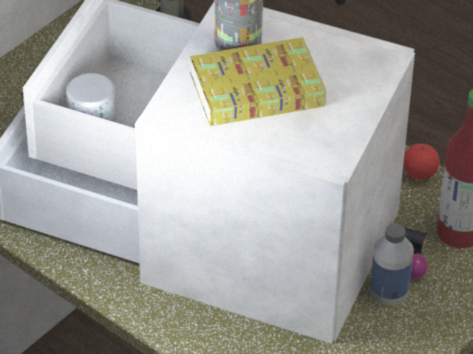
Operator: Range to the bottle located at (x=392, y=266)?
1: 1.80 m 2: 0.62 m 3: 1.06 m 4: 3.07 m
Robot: 4
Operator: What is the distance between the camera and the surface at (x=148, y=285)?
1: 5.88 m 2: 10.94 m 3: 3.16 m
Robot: 3
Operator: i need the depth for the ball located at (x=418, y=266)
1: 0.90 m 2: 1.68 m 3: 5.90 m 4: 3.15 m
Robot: 4
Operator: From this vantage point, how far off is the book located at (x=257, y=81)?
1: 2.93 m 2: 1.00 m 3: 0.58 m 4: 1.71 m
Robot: 1
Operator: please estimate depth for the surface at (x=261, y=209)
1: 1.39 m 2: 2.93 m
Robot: 2
